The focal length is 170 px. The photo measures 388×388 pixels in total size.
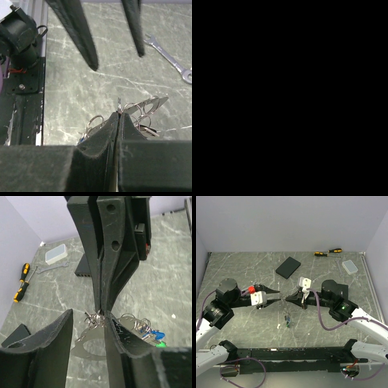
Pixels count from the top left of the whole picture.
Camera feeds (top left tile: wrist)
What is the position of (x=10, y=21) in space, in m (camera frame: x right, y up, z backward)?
(-0.166, 0.148, -0.378)

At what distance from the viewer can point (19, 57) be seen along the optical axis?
17.68 inches

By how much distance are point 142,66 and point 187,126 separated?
8.42 inches

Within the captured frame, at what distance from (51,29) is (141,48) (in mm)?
531

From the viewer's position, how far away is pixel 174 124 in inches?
16.48

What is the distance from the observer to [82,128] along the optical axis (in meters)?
0.423

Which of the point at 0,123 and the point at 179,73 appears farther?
the point at 179,73

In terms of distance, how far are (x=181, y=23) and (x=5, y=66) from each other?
0.589 m

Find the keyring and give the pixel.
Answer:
(119,105)

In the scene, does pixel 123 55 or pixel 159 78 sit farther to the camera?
pixel 123 55

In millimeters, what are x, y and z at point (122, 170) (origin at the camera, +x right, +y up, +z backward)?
(5, -13, -31)

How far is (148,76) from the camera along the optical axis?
0.488 meters

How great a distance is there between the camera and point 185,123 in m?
0.418

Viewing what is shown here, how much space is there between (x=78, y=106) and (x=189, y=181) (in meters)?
0.427

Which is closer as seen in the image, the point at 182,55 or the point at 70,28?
the point at 70,28

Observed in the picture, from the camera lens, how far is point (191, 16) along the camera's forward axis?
2.027 ft

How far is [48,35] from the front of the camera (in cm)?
56.6

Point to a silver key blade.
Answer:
[160, 101]

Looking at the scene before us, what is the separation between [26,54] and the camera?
1.482 feet
